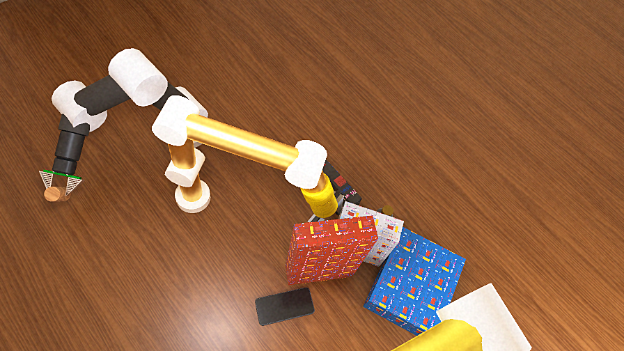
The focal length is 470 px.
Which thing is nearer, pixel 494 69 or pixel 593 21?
pixel 494 69

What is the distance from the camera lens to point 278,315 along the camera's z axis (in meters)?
1.23

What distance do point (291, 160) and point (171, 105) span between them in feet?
0.91

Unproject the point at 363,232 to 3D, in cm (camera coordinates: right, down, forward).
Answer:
(11.3, 12.7, 103.7)

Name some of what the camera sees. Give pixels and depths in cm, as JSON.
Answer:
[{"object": "box", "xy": [329, 248], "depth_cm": 104.6}, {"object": "cylinder", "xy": [56, 193], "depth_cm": 118.4}, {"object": "phone", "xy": [284, 306], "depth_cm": 123.9}]

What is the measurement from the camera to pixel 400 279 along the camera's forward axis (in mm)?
1240

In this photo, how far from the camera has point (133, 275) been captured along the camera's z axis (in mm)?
1240

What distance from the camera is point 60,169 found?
120.2 cm

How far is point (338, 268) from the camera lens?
120.4cm

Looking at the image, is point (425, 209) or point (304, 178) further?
point (425, 209)

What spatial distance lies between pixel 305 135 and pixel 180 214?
0.46 meters

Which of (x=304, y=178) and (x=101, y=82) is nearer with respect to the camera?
(x=304, y=178)

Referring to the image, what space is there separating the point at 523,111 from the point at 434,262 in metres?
0.73

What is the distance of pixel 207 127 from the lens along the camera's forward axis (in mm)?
990

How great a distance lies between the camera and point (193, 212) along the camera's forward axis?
1.33 meters

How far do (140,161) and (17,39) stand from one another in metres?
0.64

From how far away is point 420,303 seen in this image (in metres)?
1.22

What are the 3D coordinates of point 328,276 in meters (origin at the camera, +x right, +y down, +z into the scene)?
(0.044, 0.272, 1.263)
